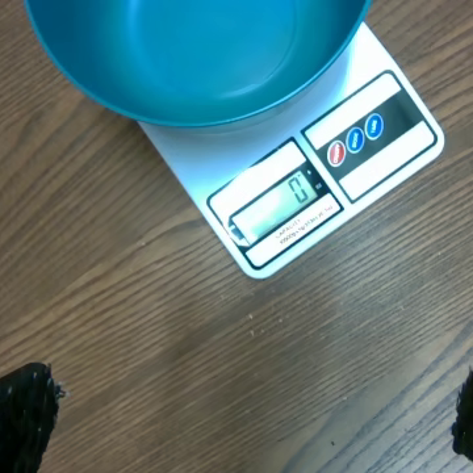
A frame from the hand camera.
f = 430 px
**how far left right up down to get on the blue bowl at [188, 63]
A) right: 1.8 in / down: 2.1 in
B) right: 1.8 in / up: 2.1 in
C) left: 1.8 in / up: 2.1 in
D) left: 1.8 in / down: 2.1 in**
C)

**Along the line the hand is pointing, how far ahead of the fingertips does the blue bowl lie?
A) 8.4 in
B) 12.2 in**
A)

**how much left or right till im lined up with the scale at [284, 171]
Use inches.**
right: 0.5 in

